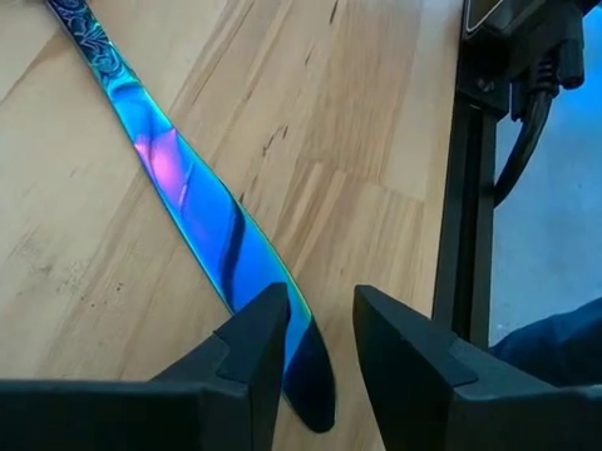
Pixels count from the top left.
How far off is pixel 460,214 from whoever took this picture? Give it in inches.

Approximately 4.9 inches

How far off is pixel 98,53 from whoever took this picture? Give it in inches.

Approximately 4.1 inches

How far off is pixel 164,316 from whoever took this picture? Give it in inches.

Approximately 3.4 inches

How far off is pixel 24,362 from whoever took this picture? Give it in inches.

Approximately 3.0 inches

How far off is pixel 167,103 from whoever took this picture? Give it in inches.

Approximately 4.2 inches

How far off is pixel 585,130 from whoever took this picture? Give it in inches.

Approximately 59.3 inches

